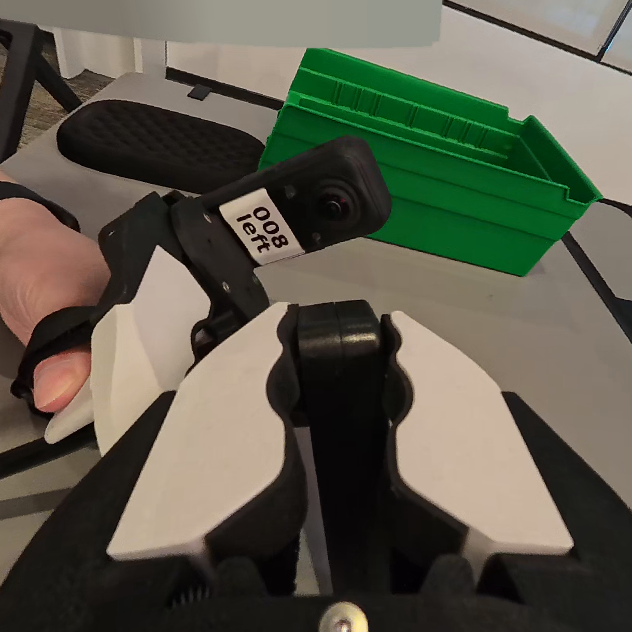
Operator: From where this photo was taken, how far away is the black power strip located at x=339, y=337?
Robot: 0.116 m
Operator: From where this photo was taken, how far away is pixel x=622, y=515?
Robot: 0.062 m
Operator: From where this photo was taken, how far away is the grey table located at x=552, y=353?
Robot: 0.343 m
